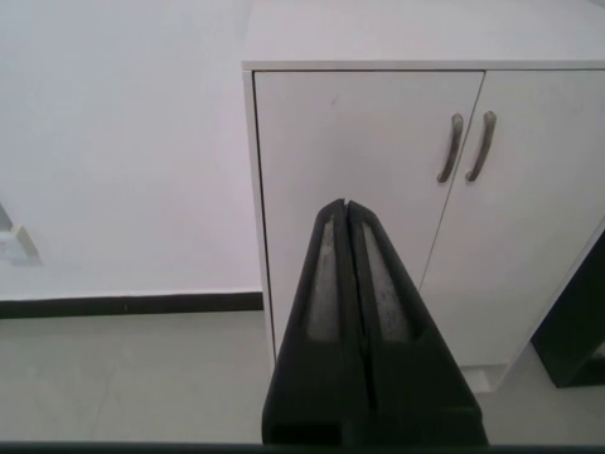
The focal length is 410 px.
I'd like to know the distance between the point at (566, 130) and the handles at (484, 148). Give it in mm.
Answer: 95 mm
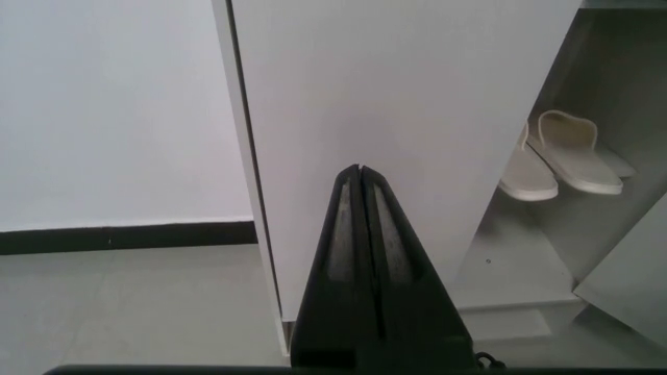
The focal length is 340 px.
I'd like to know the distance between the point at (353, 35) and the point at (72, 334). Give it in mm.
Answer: 691 mm
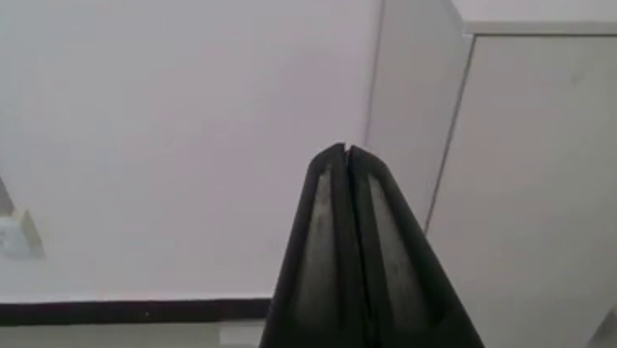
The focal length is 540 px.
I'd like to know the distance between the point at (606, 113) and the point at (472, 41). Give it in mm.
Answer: 128 mm
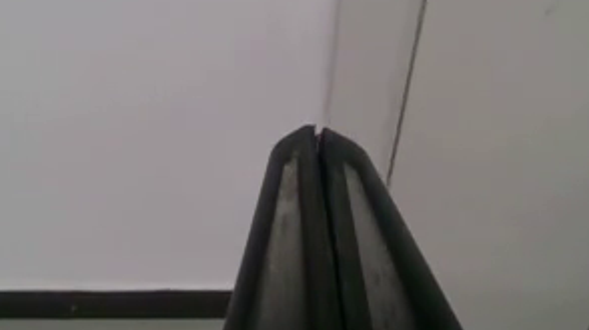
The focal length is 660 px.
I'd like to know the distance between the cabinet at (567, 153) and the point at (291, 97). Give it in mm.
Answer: 344 mm
